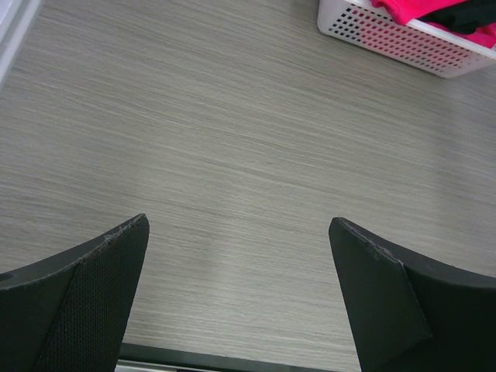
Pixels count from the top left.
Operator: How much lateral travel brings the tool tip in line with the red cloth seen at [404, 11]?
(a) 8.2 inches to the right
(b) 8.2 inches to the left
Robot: (a) 8.2 inches to the right
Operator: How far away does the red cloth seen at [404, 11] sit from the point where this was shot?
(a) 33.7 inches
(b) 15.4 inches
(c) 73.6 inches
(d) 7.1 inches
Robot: (b) 15.4 inches
